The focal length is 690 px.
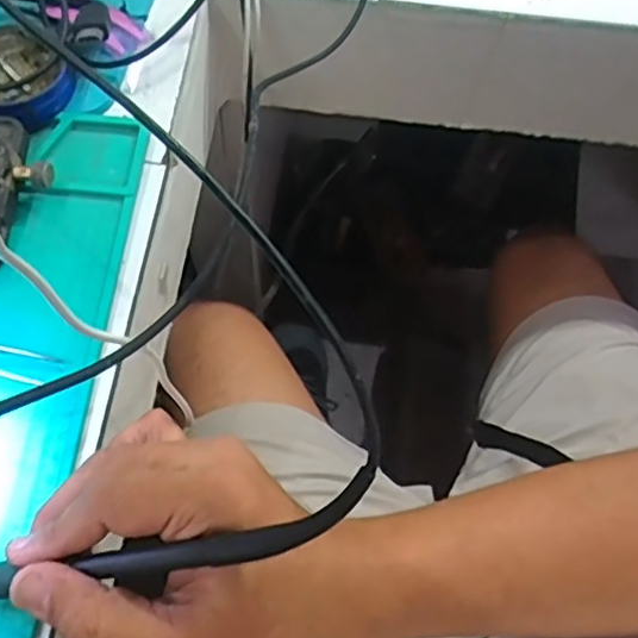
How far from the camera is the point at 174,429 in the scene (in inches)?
12.64

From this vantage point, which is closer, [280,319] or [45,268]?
[45,268]

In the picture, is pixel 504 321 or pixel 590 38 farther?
pixel 504 321

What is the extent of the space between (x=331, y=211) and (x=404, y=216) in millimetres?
154

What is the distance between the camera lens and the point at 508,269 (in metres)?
0.696

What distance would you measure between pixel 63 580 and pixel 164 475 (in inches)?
2.00

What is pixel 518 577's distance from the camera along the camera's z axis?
0.311 m

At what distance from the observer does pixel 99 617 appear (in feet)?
0.821

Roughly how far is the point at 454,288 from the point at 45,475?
841 millimetres

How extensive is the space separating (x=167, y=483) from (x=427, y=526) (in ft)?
0.398

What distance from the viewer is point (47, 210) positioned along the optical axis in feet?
1.198

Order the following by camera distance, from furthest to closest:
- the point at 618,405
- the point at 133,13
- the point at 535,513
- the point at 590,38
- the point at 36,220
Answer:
1. the point at 618,405
2. the point at 590,38
3. the point at 133,13
4. the point at 36,220
5. the point at 535,513

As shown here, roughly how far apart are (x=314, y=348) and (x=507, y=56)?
2.337ft

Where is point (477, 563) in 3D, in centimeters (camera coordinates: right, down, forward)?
(6.6, 10.2, 30.3)

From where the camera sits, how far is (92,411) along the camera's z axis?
1.070 feet

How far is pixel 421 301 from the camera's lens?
1.066 metres

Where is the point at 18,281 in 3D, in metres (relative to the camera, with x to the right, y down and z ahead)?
(-0.158, -0.020, 0.351)

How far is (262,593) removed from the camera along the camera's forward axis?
0.261 meters

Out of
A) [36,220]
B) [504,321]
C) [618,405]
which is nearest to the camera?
[36,220]

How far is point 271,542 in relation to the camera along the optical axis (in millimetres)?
245

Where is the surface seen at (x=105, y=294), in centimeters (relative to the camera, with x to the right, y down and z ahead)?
(-11.0, -1.3, 34.8)

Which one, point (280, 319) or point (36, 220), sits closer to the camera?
point (36, 220)

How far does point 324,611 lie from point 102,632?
8.3cm
